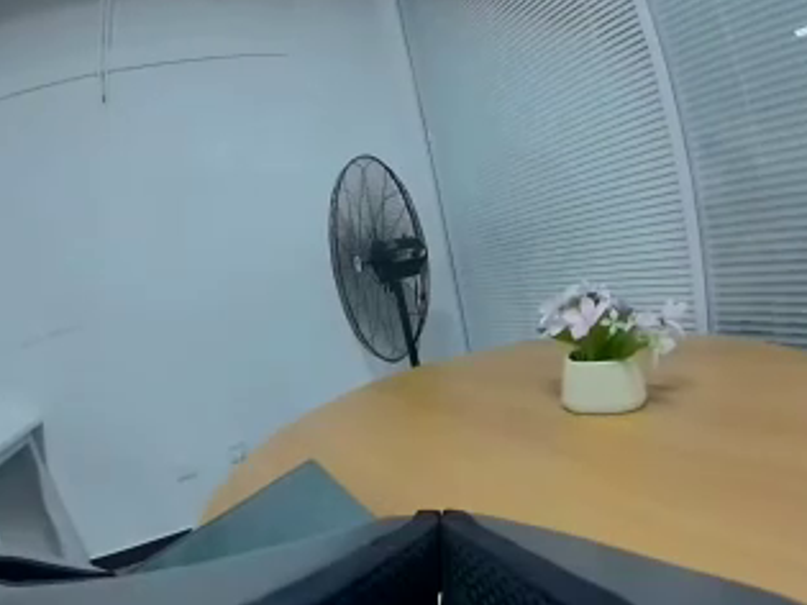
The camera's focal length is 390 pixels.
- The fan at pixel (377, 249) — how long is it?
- Approximately 76.1 centimetres
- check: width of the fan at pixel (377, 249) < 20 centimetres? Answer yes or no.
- No
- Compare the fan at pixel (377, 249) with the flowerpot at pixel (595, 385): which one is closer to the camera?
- The flowerpot
